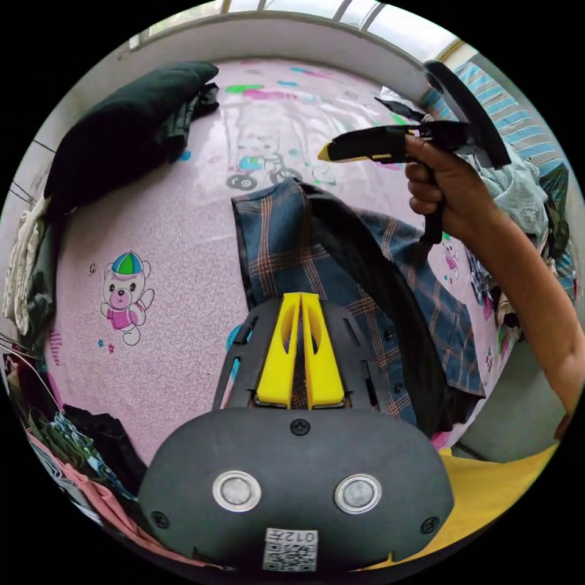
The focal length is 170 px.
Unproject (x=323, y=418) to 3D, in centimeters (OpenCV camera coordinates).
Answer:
(1.0, 4.0, 4.8)

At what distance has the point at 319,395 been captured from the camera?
63mm

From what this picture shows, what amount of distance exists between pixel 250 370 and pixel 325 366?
0.03 m

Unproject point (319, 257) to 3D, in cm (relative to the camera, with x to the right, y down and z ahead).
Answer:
(2.6, -4.2, 17.6)

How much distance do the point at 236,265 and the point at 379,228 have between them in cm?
18.2

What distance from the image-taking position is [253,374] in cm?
7.0

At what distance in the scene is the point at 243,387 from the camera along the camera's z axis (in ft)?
0.21

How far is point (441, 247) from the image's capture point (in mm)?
246

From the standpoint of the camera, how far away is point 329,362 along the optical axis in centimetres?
7.5

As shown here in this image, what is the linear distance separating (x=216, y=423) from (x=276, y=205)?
187 millimetres

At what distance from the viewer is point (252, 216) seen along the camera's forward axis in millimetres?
166

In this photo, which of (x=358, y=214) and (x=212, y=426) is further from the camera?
(x=358, y=214)

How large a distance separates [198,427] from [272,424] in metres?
0.03

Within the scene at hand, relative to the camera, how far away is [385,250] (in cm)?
19.6

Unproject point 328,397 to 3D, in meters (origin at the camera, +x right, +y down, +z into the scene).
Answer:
(0.014, 0.040, 0.061)

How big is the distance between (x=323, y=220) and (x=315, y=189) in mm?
39

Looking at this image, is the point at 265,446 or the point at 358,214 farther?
the point at 358,214

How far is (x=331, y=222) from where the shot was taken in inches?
7.26

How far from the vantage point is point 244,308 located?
15.8 cm

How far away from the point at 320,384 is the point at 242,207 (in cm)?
17.8

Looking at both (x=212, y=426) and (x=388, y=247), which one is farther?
(x=388, y=247)
